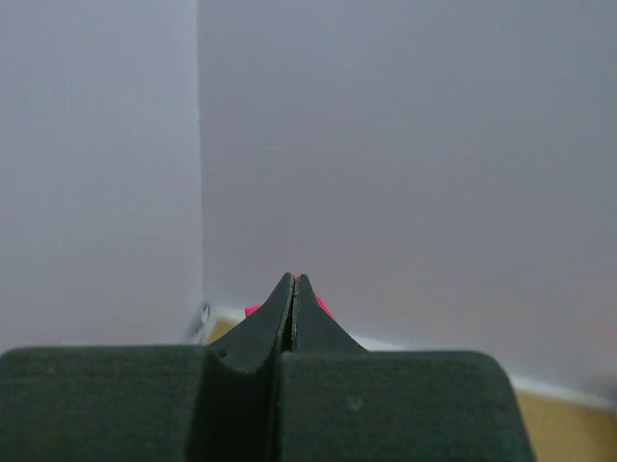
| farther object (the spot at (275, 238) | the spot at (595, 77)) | The spot at (275, 238) |
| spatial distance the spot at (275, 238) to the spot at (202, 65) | 31.8 centimeters |
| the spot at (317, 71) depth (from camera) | 55.4 centimeters |
